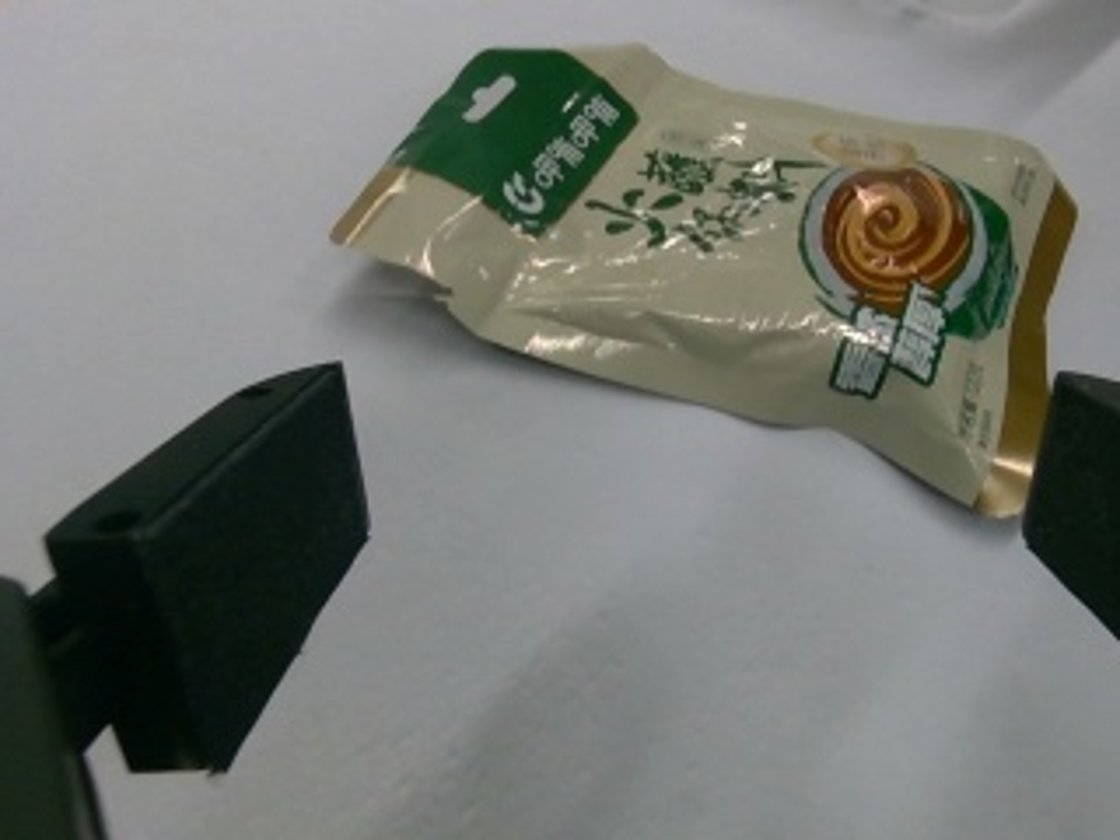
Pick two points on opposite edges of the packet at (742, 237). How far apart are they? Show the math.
True span ~ 17.0 cm
Edge pixels: (418, 125), (1043, 341)
Apparent span = sqrt((1043 - 418)**2 + (341 - 125)**2) = 661 px
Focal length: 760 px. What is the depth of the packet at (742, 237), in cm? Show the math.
Distance from the camera = focal length * true span / apparent span = 760 * 17.0 / 661 = 19.5 cm
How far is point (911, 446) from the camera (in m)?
0.168
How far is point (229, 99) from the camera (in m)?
0.254
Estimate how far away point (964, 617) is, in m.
0.151
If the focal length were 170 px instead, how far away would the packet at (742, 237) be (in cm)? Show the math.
Distance from the camera = focal length * true span / apparent span = 170 * 17.0 / 661 = 4.4 cm
